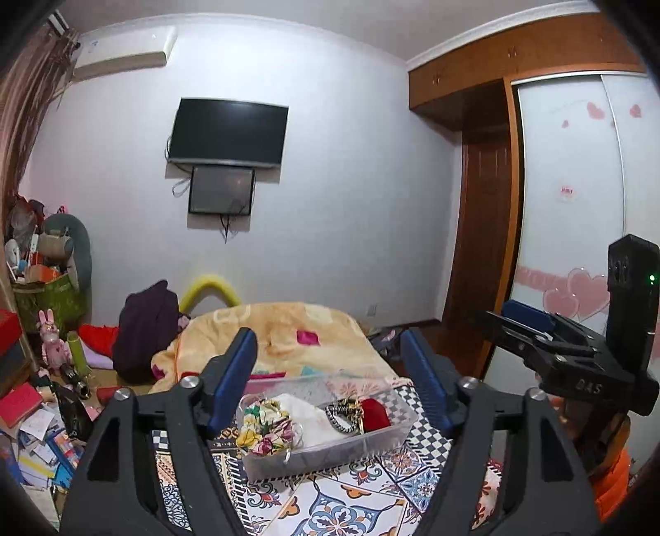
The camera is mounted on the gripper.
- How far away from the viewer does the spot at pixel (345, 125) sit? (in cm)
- 166.5 centimetres.
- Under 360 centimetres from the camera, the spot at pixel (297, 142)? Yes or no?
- Yes.
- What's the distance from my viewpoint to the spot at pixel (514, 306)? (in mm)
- 194 millimetres.
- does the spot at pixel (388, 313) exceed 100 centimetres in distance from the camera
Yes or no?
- Yes.
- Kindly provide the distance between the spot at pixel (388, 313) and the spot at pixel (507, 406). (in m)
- 2.215 metres.
